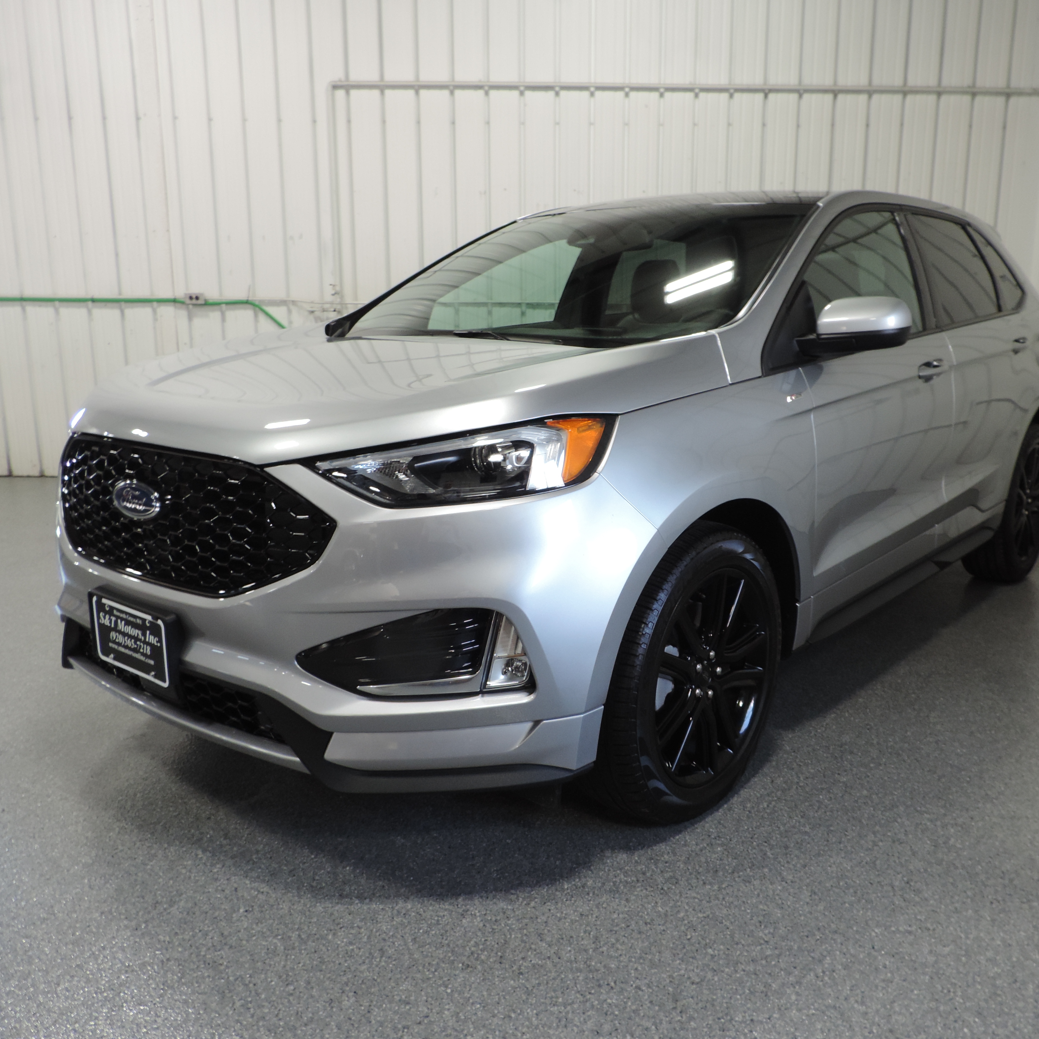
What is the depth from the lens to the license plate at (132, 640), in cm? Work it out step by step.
Opposite edges: (92, 593), (168, 688)
Physical span across the view ≈ 27.2 cm
Apparent span = √((168 − 92)² + (688 − 593)²) = 122 px
Focal length ≈ 990 px
Distance from the camera = focal length × physical span / apparent span = 990 × 27.2 / 122 = 220.7 cm
